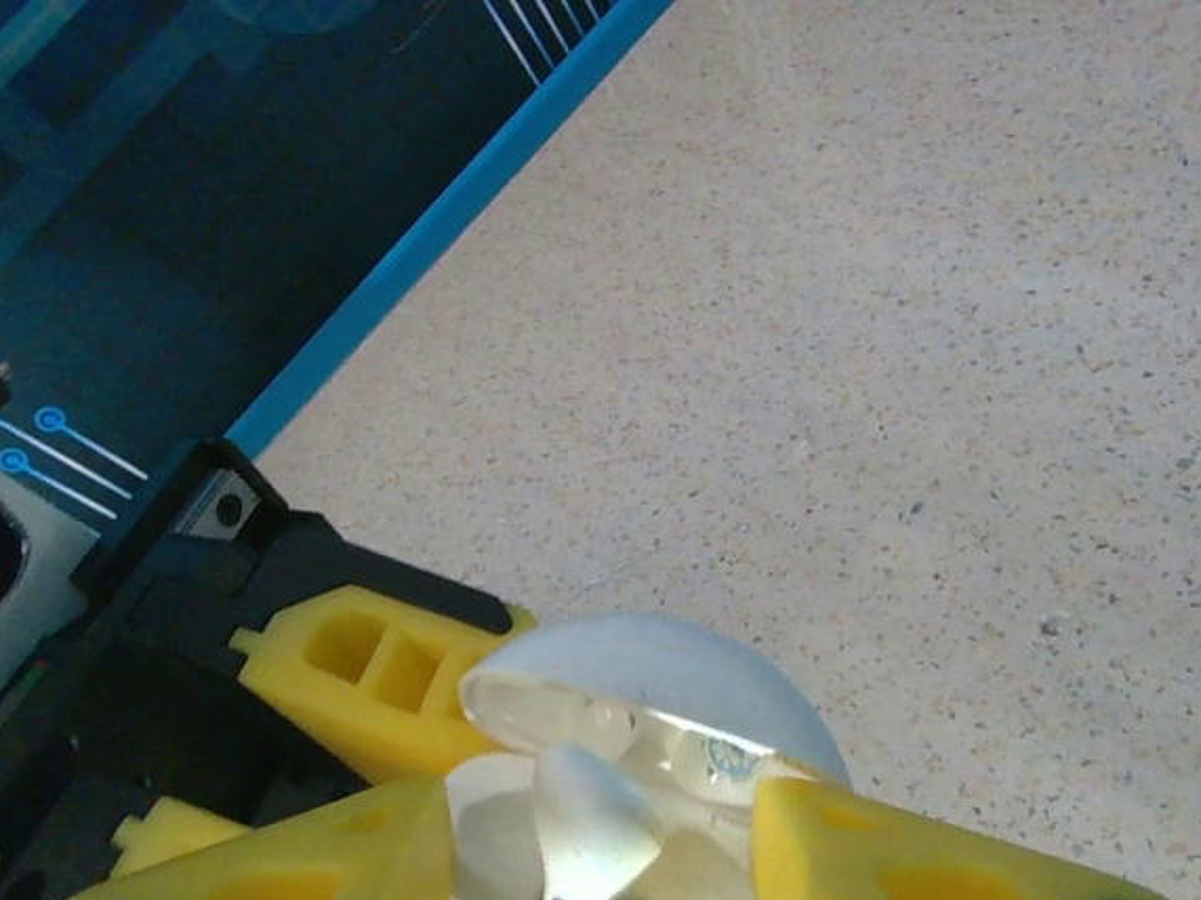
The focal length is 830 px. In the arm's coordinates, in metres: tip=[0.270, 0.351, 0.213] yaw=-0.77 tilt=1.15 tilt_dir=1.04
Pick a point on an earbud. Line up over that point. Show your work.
Earbud: pixel (585, 825)
Spot straight below the gripper: (600, 818)
Error right in the image ≈ 0.000 m
Error up in the image ≈ -0.001 m
Image right, in the arm's axes = (cos(yaw), sin(yaw)) = (cos(-0.77), sin(-0.77)) = (0.718, -0.696)
Image up, in the arm's axes = (-sin(yaw), cos(yaw)) = (0.696, 0.718)
Move = error right · image right + error up · image up = 0.000 · (0.718, -0.696) + (-0.001) · (0.696, 0.718) = (-0.001, -0.001) m
Target = tip + move = (0.270, 0.351) + (-0.001, -0.001) = (0.269, 0.350) m
Length of the move = √((-0.001)² + (-0.001)²) = 0.001 m
Lined up before the move (within 0.02 m)? 0.001 < 0.02, so yes
